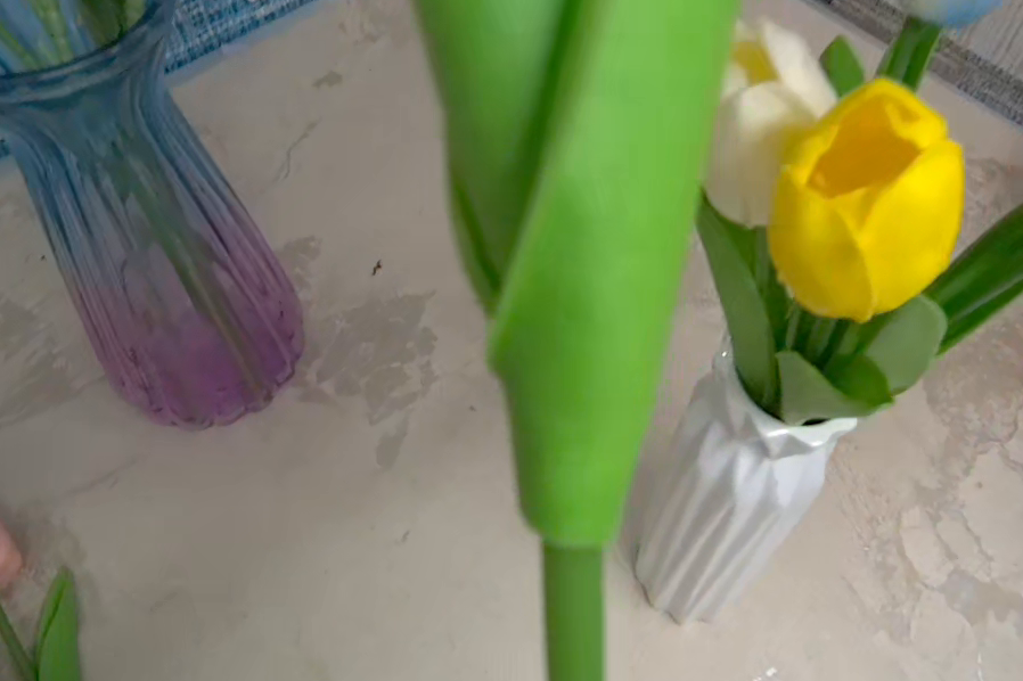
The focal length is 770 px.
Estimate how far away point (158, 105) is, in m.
0.297
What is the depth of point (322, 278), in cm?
49.5
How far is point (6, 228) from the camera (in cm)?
49.4
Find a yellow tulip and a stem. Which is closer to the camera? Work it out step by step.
Yellow tulip: pixel (868, 194), depth: about 11.8 cm
Stem: pixel (572, 564), depth: about 5.8 cm
Compare the depths: 5.8 < 11.8
Closer to the camera: stem
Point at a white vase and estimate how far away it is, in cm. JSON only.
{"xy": [731, 493], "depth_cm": 27.9}
